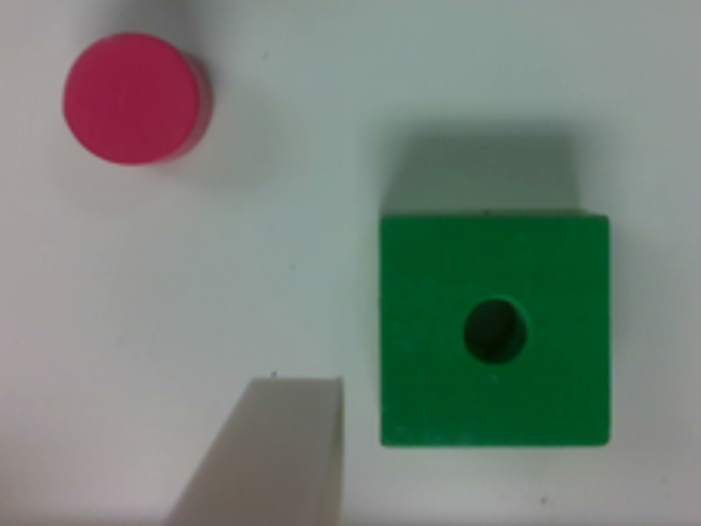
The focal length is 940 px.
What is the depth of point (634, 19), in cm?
27.5
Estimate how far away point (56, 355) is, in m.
0.27
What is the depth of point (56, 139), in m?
0.27
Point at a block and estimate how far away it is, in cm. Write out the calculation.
Pixel: (496, 299)
Endpoints: (496, 216), (496, 444)
Apparent size = 444 − 216 = 228 px
Physical size ≈ 5.8 cm
Depth = focal length × physical size / apparent size = 940 × 5.8 / 228 = 23.9 cm
